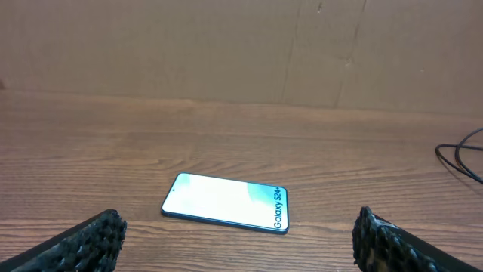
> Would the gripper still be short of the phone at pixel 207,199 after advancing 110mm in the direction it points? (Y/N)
Y.
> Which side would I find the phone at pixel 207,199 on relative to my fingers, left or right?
left
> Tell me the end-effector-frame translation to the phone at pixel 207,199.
Left by 45mm, down by 141mm, forward by 179mm.
